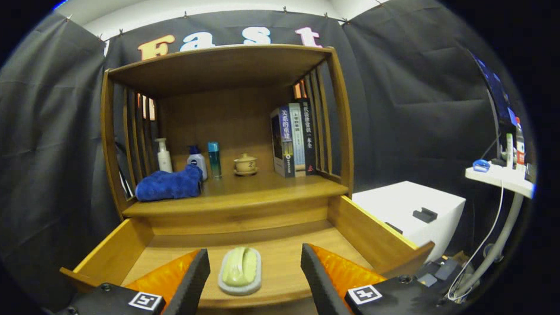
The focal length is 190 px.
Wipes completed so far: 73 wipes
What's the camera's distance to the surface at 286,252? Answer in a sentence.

The depth at the surface at 286,252 is 367 mm.

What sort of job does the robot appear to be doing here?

Tidying or cleaning a wooden cabinet

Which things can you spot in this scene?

Wooden cabinet, books, bottles, blue cloth, small lidded pot, green and white brush-like object, white box

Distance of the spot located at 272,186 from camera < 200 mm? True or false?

false

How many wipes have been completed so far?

73 wipes

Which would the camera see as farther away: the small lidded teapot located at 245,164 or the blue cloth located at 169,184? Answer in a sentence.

Of the pair the small lidded teapot located at 245,164 and the blue cloth located at 169,184, the one farther out is the small lidded teapot.

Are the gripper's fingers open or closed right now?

Open

